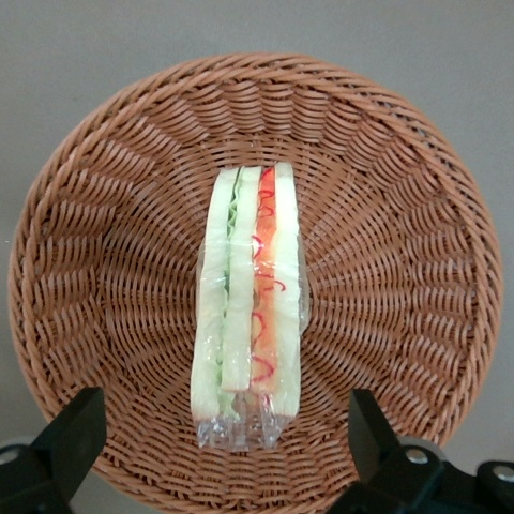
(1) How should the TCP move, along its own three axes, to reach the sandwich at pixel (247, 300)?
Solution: right 6 mm; up 29 mm; forward 36 mm
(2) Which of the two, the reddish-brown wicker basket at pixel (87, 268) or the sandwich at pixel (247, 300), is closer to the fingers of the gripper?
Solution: sandwich
